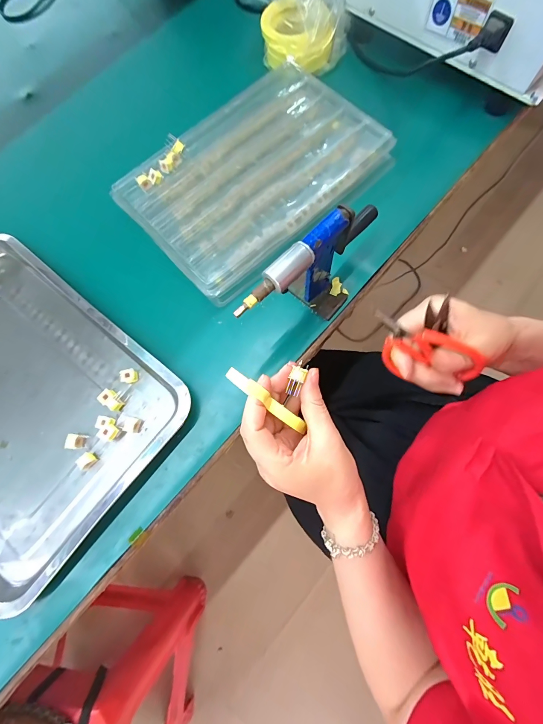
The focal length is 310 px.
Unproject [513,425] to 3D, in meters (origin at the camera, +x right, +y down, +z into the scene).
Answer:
(0.178, 0.047, 0.228)

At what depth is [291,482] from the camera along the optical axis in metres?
0.230

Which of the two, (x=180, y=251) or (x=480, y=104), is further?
(x=480, y=104)

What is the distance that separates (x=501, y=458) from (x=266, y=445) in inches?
6.61

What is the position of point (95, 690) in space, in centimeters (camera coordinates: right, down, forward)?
(-32.3, 60.4, 57.1)

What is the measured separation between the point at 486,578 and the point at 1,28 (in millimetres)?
1023

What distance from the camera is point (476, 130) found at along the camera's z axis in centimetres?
46.6

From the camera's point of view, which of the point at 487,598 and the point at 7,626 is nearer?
the point at 487,598

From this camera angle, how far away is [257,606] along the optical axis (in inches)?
38.88

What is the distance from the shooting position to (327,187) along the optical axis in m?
0.412

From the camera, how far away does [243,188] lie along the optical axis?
0.418 m

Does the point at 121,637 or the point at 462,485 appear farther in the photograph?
the point at 121,637

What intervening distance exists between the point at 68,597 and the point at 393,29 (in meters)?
0.827

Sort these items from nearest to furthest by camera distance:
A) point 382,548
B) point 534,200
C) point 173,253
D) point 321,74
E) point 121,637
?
point 382,548, point 173,253, point 321,74, point 121,637, point 534,200

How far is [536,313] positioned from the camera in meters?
1.833

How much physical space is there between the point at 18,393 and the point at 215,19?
2.237 ft

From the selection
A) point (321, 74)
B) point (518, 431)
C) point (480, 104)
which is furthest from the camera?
point (321, 74)

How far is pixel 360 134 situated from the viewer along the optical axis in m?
0.417

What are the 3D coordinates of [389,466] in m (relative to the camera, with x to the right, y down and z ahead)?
(0.149, 0.133, 0.395)

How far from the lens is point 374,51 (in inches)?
18.70

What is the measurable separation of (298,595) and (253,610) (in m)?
0.154

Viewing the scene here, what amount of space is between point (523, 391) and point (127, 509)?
1.279 ft

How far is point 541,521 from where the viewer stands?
17.5cm
